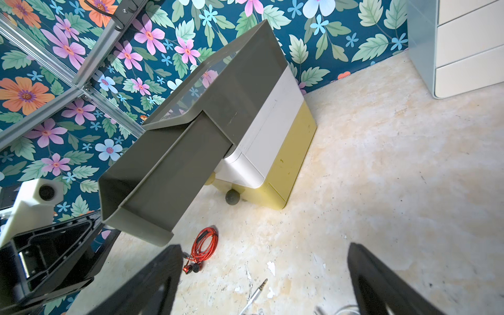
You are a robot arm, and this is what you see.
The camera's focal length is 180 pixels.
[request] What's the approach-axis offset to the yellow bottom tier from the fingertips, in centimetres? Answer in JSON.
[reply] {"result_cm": 16.3}
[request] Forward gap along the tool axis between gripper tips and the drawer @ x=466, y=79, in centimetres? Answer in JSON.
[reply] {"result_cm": 20.4}
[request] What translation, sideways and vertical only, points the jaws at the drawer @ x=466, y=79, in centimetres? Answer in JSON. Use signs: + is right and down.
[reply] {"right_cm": 28.7, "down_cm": -6.5}
